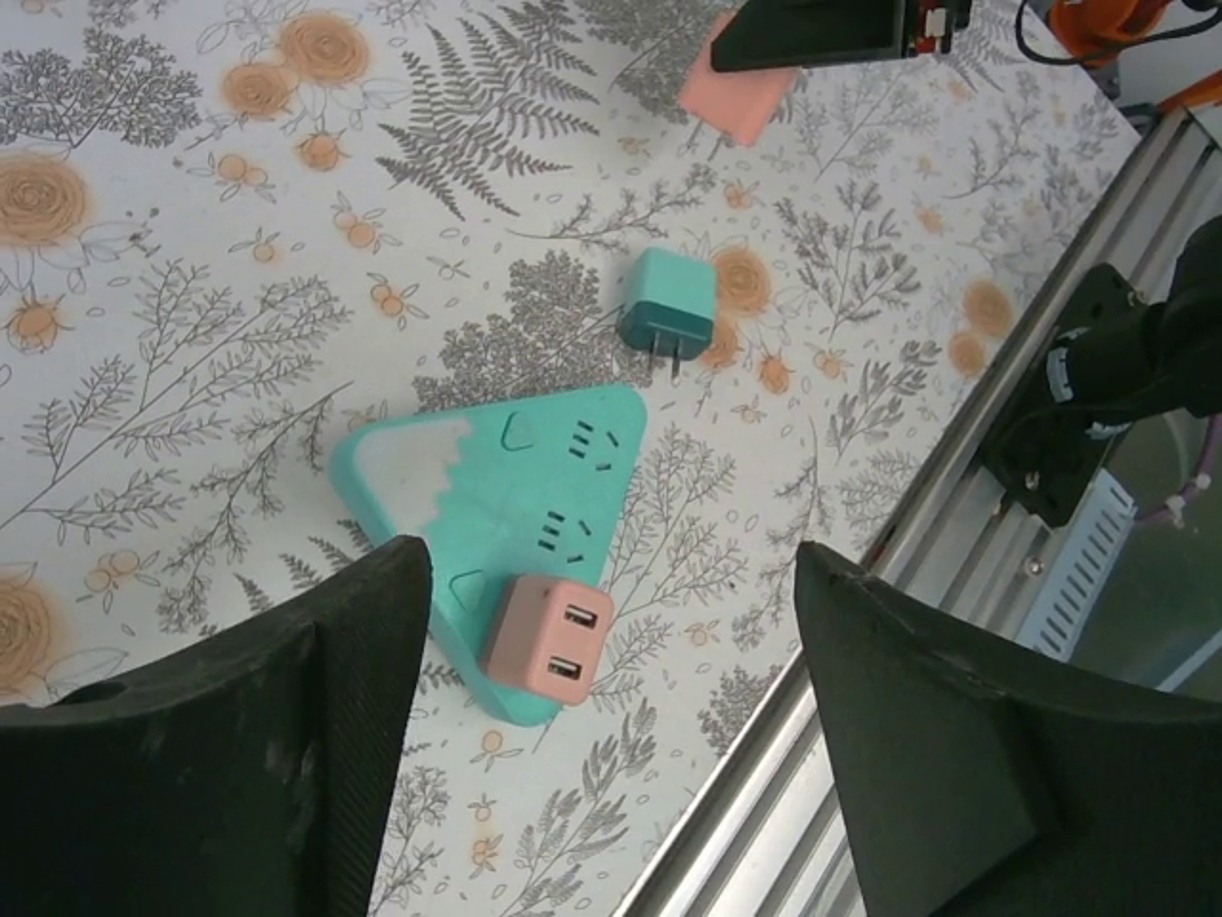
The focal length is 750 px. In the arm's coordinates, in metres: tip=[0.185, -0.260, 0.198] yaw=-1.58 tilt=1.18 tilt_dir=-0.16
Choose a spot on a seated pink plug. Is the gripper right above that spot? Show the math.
Seated pink plug: pixel (548, 640)
Where the gripper would land: (481, 614)
Gap right in the picture ≈ 0.016 m
Gap up in the picture ≈ -0.012 m
Picture right, in the arm's axes = (cos(yaw), sin(yaw)) = (cos(-1.58), sin(-1.58)) = (-0.009, -1.000)
Picture up, in the arm's axes = (-sin(yaw), cos(yaw)) = (1.000, -0.009)
Move = gap right × picture right + gap up × picture up = 0.016 × (-0.009, -1.000) + (-0.012) × (1.000, -0.009) = (-0.012, -0.016) m
Target = tip + move = (0.185, -0.260) + (-0.012, -0.016) = (0.173, -0.276) m
Length of the move = √((-0.012)² + (-0.016)²) = 0.02000 m
Lined up (within 0.02 m)? 0.02000 ≥ 0.02, so no
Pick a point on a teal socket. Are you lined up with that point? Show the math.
Teal socket: pixel (518, 480)
Where the gripper would land: (481, 614)
Gap right in the picture ≈ 0.013 m
Gap up in the picture ≈ 0.054 m
Picture right, in the arm's axes = (cos(yaw), sin(yaw)) = (cos(-1.58), sin(-1.58)) = (-0.009, -1.000)
Picture up, in the arm's axes = (-sin(yaw), cos(yaw)) = (1.000, -0.009)
Move = gap right × picture right + gap up × picture up = 0.013 × (-0.009, -1.000) + 0.054 × (1.000, -0.009) = (0.054, -0.013) m
Target = tip + move = (0.185, -0.260) + (0.054, -0.013) = (0.239, -0.273) m
Length of the move = √(0.054² + (-0.013)²) = 0.056 m
Lined up (within 0.02 m)? 0.056 ≥ 0.02, so no
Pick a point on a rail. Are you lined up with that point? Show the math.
Rail: pixel (936, 497)
Where the gripper would land: (481, 614)
Gap right in the picture ≈ 0.264 m
Gap up in the picture ≈ 0.076 m
Picture right, in the arm's axes = (cos(yaw), sin(yaw)) = (cos(-1.58), sin(-1.58)) = (-0.009, -1.000)
Picture up, in the arm's axes = (-sin(yaw), cos(yaw)) = (1.000, -0.009)
Move = gap right × picture right + gap up × picture up = 0.264 × (-0.009, -1.000) + 0.076 × (1.000, -0.009) = (0.074, -0.265) m
Target = tip + move = (0.185, -0.260) + (0.074, -0.265) = (0.259, -0.525) m
Length of the move = √(0.074² + (-0.265)²) = 0.275 m
Lined up (within 0.02 m)? 0.275 ≥ 0.02, so no
